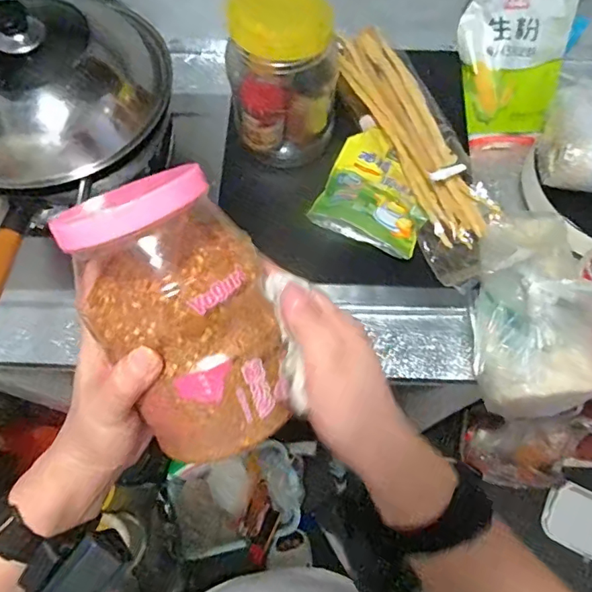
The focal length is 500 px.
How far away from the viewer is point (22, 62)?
1.934 ft

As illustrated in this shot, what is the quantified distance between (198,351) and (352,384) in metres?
0.091

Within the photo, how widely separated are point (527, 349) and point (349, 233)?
0.837 ft

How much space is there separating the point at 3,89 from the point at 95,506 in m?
0.514

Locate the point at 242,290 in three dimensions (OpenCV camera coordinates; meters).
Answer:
(-0.031, -0.003, 0.292)

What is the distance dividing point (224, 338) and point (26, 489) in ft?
0.566

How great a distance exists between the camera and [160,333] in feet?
0.950

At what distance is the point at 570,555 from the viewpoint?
4.013 ft

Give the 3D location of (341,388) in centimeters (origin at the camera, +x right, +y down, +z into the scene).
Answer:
(2.7, 5.4, 28.8)

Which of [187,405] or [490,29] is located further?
[490,29]

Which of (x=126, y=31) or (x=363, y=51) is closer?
(x=126, y=31)

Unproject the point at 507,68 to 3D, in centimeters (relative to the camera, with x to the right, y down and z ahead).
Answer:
(31.1, -33.3, 72.2)

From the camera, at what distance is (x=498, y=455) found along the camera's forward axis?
3.855 feet

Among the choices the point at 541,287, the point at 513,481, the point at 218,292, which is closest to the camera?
the point at 218,292

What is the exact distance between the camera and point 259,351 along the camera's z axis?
0.296 metres

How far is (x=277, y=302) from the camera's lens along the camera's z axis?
310 mm

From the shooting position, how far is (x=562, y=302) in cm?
57.6

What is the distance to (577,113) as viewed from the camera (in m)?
0.650

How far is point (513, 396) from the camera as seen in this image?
0.586m

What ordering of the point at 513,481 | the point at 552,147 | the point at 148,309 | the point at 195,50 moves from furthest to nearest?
1. the point at 513,481
2. the point at 195,50
3. the point at 552,147
4. the point at 148,309

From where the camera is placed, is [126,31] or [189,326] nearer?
[189,326]

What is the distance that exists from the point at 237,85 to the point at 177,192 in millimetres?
388

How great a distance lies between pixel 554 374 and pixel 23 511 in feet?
1.810
